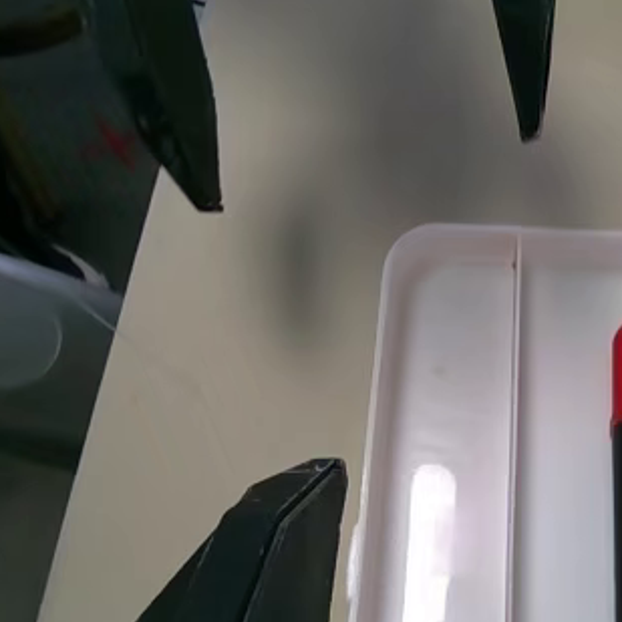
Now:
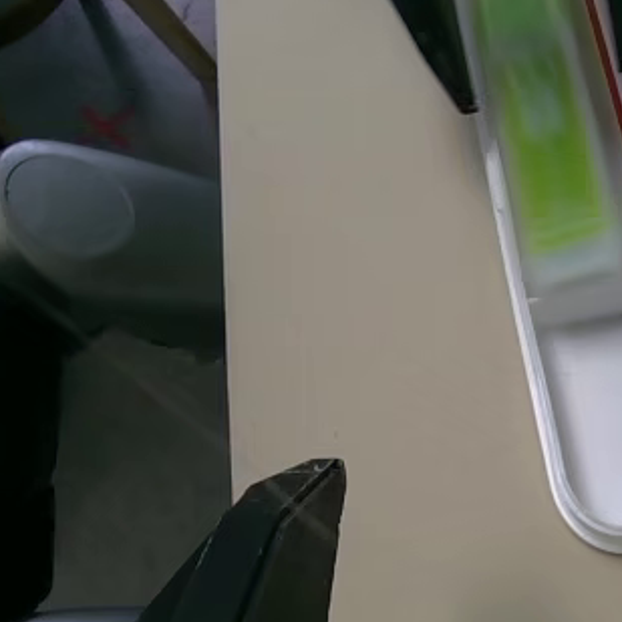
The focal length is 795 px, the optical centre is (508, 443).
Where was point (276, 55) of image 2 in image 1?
[185, 324]
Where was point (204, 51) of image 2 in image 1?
hidden
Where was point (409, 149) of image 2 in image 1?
hidden
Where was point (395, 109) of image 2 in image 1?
[288, 422]
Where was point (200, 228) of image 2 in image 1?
hidden
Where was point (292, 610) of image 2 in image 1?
on the gripper
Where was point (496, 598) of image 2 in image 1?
out of view
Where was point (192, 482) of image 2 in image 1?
hidden
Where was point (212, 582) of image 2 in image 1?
on the gripper
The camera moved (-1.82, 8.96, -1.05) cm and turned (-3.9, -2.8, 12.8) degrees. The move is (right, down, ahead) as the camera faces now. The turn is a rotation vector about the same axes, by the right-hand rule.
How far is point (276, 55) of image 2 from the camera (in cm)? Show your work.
Same point in image 1: (185, 324)
Lens distortion: small
With the camera's turn undone = (185, 324) rotated by (3.9, 2.8, -12.8) degrees = (202, 341)
Parallax in y = 341 − 55 = 286 px
Pixels from centre = 341 − 443 = -102 px
Depth = (focal length × move down − pixels from centre × move ahead) ÷ parallax = (795 × 8.96 − (-102) × (-1.05)) ÷ 286 = (7123.2 − 107.1) ÷ 286 = 7016.1 ÷ 286 = 24.5 cm
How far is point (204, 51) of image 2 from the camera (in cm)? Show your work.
Same point in image 1: hidden, so can't triangulate
Depth ≈ 122.4 cm
